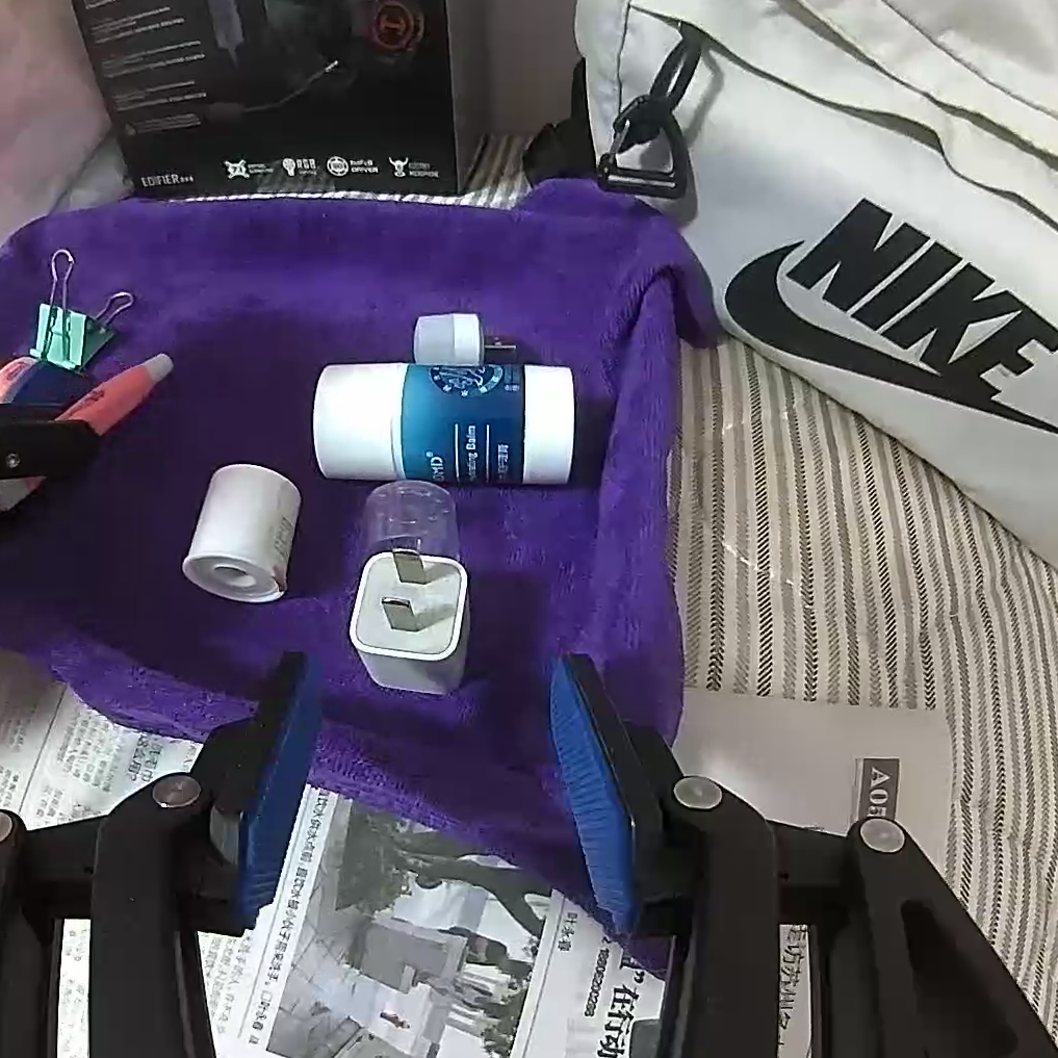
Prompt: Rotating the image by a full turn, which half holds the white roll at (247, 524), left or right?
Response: left

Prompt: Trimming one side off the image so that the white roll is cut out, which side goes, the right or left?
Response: left

